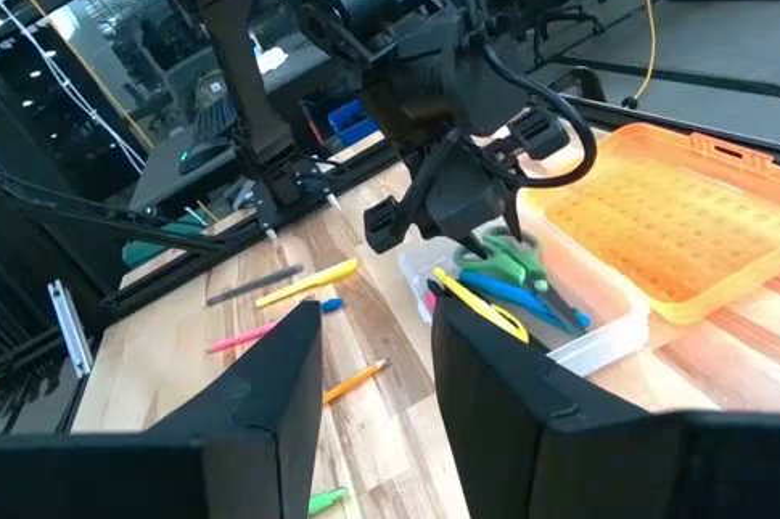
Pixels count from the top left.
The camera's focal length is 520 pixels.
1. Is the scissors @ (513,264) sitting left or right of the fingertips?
right
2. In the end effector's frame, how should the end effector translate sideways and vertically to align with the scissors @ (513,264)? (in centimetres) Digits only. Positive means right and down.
[15.0, 13.0]
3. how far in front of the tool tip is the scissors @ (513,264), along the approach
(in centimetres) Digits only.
31.2
